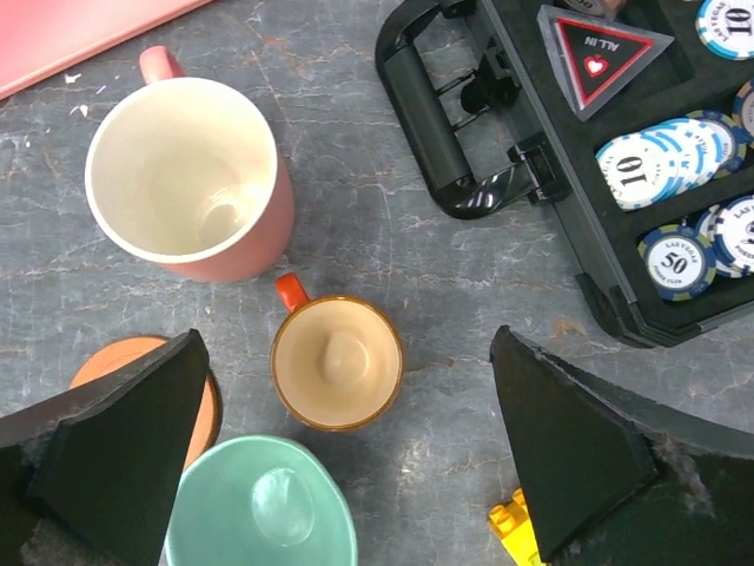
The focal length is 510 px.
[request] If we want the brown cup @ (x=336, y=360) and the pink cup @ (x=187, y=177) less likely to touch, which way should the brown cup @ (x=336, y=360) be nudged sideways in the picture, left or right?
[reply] Right.
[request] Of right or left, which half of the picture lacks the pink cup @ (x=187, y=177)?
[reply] Right.
